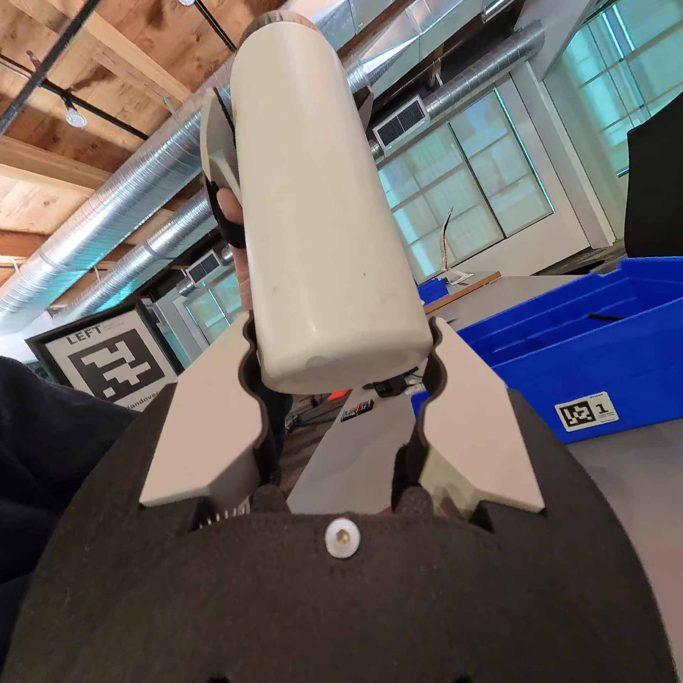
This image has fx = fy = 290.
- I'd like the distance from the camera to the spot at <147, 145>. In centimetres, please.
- 250.5 cm
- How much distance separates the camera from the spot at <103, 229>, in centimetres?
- 288.9 cm
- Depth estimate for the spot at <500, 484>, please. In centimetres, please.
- 6.2 cm
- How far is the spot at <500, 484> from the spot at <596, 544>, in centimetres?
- 1.7 cm
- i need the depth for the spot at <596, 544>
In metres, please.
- 0.053 m
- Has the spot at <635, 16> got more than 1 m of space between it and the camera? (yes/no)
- yes
